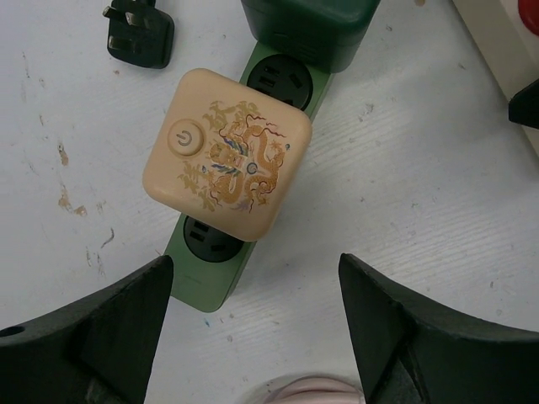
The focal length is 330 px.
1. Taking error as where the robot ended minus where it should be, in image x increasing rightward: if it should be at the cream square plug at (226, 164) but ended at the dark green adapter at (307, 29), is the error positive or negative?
positive
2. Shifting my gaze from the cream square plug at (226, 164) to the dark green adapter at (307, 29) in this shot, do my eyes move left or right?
right
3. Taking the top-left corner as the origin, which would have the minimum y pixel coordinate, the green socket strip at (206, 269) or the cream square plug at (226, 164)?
the cream square plug
